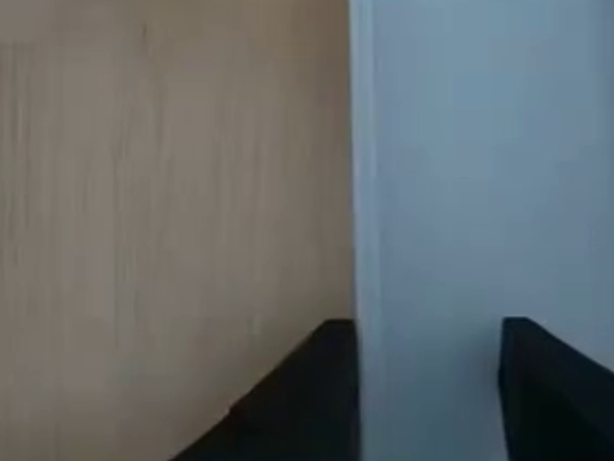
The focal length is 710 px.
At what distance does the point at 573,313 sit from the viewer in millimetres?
105

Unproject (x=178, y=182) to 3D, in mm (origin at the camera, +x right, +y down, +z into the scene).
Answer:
(-18, -7, 103)

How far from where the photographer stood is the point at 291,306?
3.95 inches

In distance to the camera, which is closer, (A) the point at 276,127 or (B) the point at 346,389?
(B) the point at 346,389

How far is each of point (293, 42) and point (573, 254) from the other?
54 millimetres

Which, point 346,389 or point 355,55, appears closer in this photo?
point 346,389

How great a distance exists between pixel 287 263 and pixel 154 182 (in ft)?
0.073

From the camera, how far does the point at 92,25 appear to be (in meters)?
0.106

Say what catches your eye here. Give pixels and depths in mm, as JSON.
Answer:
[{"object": "flat white cover strip", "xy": [501, 90], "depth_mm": 113}]

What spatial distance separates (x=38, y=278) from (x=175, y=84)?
0.111 feet

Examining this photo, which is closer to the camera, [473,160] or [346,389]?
[346,389]

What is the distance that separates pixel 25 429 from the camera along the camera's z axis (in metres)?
0.098

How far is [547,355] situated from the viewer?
0.280 feet

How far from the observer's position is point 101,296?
0.101 m

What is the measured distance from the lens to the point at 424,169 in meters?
0.109

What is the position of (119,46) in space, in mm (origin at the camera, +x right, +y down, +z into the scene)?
(-27, -27, 106)

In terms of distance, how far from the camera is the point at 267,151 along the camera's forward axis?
103mm
